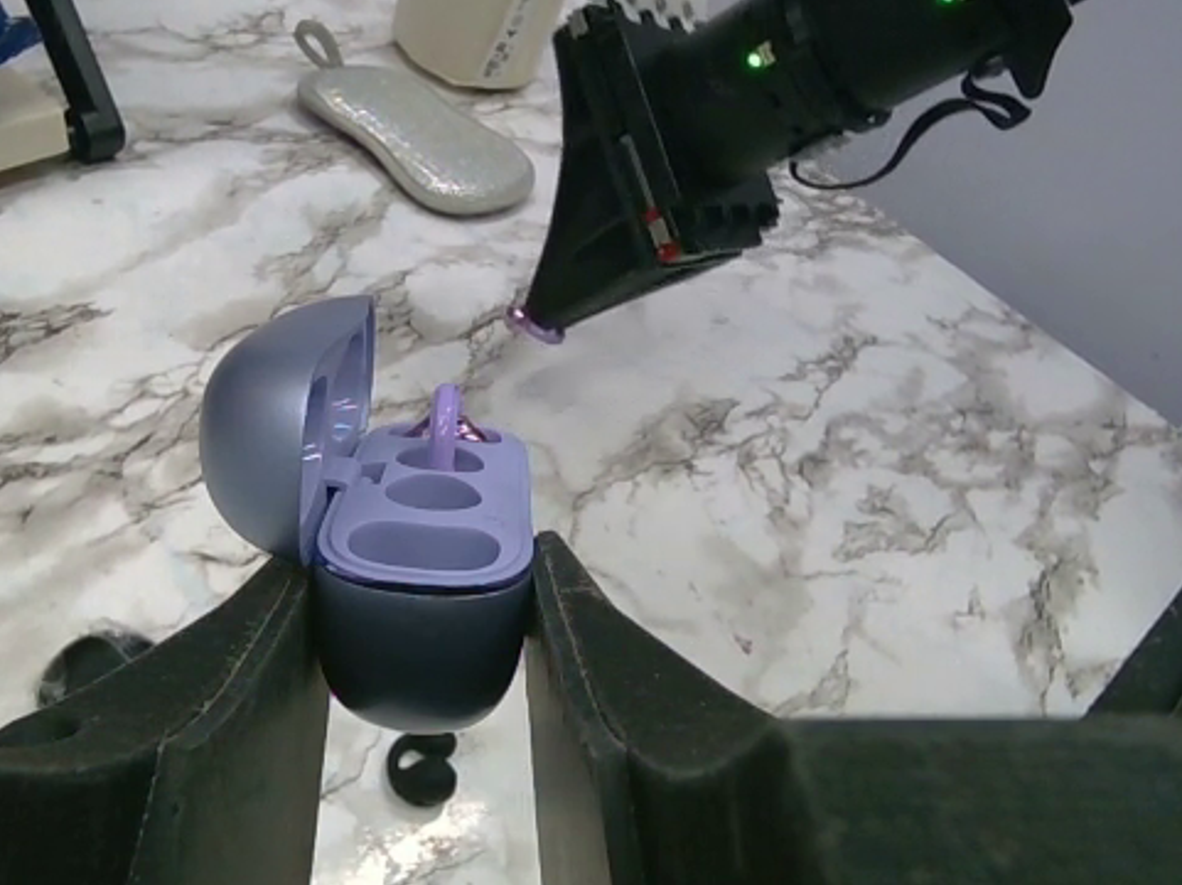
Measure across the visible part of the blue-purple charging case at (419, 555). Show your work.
Real span ≈ 5.7 cm
Edge pixels: (272, 322), (506, 692)
Span in pixels = √((506 − 272)² + (692 − 322)²) = 438 px
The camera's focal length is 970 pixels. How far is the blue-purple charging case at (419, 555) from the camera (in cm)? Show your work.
Distance = focal length × real span ÷ span in pixels = 970 × 5.7 ÷ 438 = 12.6 cm
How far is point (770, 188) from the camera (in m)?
0.377
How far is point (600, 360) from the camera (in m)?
0.488
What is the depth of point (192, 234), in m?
0.467
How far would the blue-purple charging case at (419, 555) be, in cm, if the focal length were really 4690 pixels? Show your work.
Distance = focal length × real span ÷ span in pixels = 4690 × 5.7 ÷ 438 = 61.0 cm
